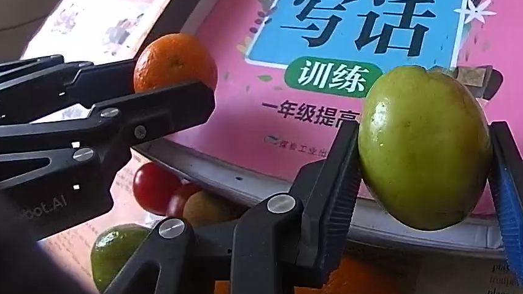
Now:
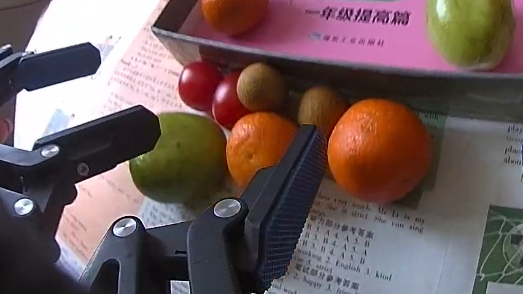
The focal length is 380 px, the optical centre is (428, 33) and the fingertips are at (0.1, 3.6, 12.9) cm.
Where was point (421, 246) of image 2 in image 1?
out of view
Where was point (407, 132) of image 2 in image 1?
out of view
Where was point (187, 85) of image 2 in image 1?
[140, 188]
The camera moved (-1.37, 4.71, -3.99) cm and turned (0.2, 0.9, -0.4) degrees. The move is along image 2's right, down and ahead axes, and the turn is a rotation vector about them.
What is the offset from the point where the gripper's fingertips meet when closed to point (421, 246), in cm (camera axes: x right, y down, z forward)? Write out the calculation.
Same point in image 1: out of view, so can't triangulate
Estimated depth ~ 13.2 cm
Right of the camera ~ -0.3 cm
Down from the camera ~ 8.3 cm
From the fingertips = (right, down, depth) - fingertips = (-0.3, 8.3, 13.2) - (0.1, 3.6, 12.9) = (-0.4, 4.7, 0.3) cm
Would closing now pinch that exact spot? no
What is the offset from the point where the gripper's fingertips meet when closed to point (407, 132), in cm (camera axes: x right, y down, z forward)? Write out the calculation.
Same point in image 1: out of view, so can't triangulate
Estimated depth ~ 13.1 cm
Right of the camera = (x - centre x) * depth / focal length = (407 - 428) * 13.1 / 380 = -0.7 cm
Down from the camera = (y - centre y) * depth / focal length = (132 - 33) * 13.1 / 380 = 3.4 cm
From the fingertips = (right, down, depth) - fingertips = (-0.7, 3.4, 13.1) - (0.1, 3.6, 12.9) = (-0.8, -0.2, 0.2) cm
Would closing now pinch that exact spot? yes
